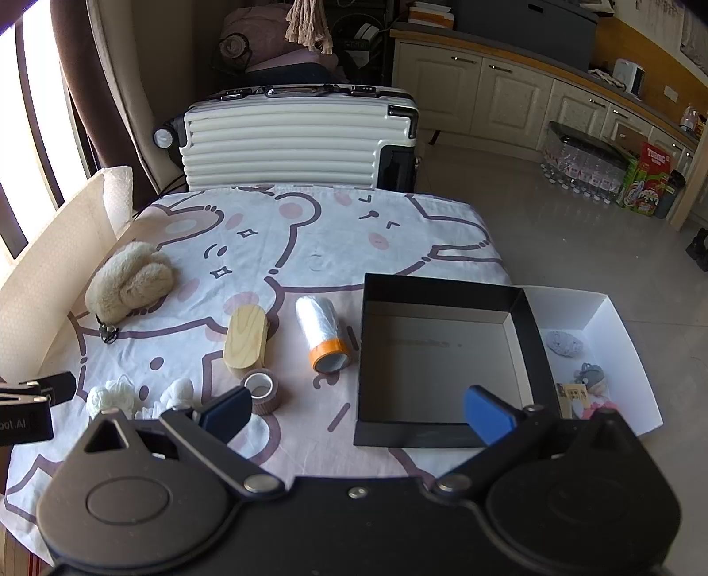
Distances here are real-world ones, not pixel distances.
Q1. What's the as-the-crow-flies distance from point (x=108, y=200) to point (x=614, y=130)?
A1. 79 inches

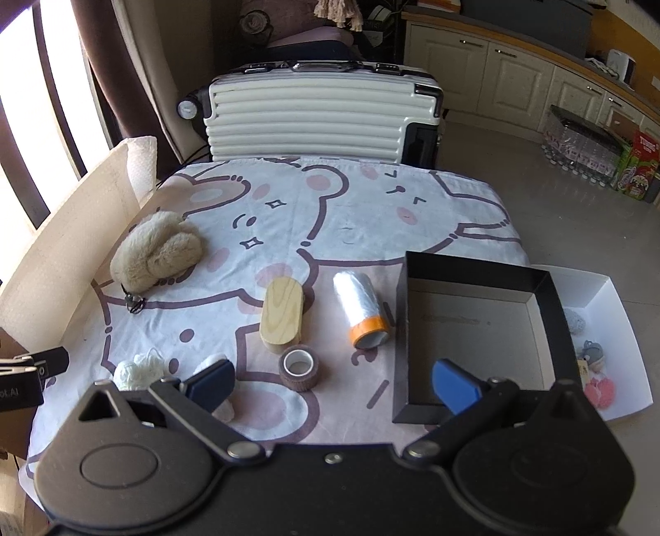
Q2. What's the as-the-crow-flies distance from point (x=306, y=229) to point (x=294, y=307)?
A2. 6 inches

